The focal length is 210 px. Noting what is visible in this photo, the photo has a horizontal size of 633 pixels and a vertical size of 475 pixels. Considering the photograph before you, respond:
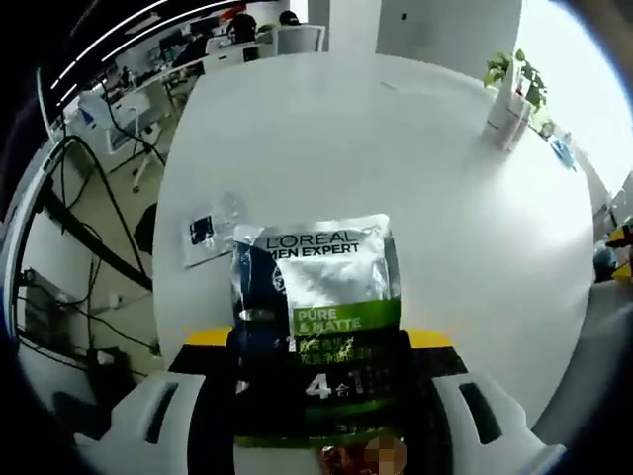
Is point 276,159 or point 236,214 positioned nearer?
point 236,214

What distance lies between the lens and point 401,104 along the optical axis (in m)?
0.304

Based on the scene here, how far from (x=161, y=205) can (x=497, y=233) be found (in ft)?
1.182

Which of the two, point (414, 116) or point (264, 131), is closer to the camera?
point (264, 131)

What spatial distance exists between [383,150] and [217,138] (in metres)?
0.218

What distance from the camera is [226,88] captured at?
1.225ft

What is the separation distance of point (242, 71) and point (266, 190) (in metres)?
0.593

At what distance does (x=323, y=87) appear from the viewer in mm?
336

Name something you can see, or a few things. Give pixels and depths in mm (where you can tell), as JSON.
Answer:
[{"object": "potted plant", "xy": [535, 91]}, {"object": "white table", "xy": [396, 168], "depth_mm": 201}]

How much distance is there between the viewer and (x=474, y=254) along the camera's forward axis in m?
0.149

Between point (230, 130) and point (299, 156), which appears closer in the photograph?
point (299, 156)

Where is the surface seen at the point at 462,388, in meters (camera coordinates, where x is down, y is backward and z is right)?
(0.046, -0.040, 0.043)

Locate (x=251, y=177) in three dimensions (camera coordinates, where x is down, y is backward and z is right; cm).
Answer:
(-5.9, -19.2, -6.7)

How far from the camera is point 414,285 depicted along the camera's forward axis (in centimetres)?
13.7

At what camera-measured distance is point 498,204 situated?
18.2 cm

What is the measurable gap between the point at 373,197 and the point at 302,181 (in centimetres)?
6.6

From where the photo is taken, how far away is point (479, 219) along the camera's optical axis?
0.557 feet

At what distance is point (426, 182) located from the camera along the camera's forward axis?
19.2 centimetres
